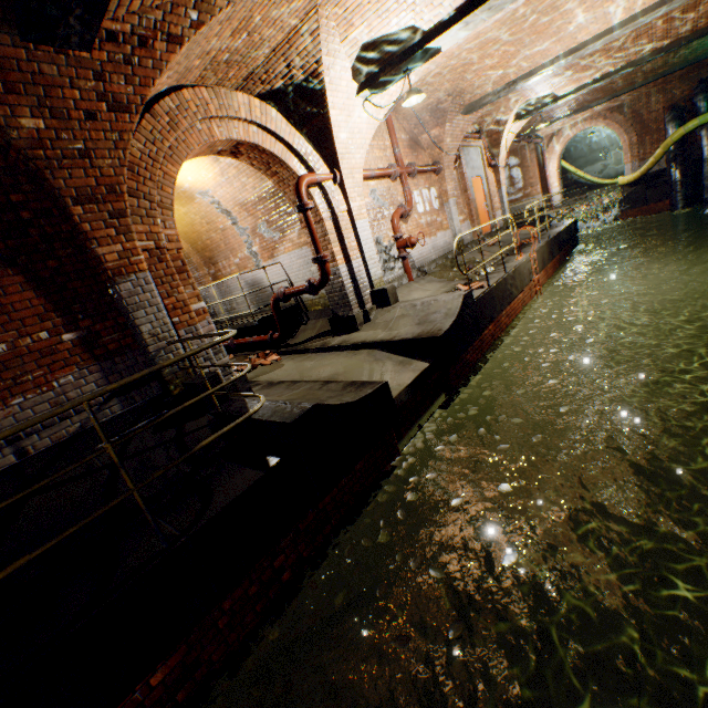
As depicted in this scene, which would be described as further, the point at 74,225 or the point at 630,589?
the point at 630,589

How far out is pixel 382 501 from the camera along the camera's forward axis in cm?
477

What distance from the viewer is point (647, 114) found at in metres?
18.1

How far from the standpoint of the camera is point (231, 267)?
36.8 ft

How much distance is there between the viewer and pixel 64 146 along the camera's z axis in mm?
3807

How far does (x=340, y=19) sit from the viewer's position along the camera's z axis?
196 inches

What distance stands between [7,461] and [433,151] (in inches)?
460

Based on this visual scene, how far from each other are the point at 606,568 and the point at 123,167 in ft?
32.5

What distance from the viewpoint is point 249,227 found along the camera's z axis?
32.0 feet

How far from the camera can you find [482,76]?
28.6 ft

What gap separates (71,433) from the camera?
413 cm

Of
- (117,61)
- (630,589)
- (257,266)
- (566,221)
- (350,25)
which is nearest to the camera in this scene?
(117,61)

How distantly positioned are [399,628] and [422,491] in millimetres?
1869

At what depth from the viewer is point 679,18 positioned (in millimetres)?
9422

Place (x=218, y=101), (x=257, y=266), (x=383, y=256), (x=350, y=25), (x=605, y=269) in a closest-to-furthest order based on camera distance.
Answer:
(x=350, y=25) < (x=218, y=101) < (x=383, y=256) < (x=257, y=266) < (x=605, y=269)

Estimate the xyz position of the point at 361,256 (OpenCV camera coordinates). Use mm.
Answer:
(164, -2236, 8086)

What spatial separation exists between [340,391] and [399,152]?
743cm

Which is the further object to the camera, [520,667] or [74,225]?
[520,667]

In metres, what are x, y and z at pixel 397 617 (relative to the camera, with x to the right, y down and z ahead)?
(0.60, 3.65, 4.89)

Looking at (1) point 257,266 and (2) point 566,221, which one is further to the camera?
(2) point 566,221

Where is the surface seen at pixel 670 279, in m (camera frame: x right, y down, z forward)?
(16.19, -3.81, 18.08)

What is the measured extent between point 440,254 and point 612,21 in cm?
602

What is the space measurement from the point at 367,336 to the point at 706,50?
17616 millimetres
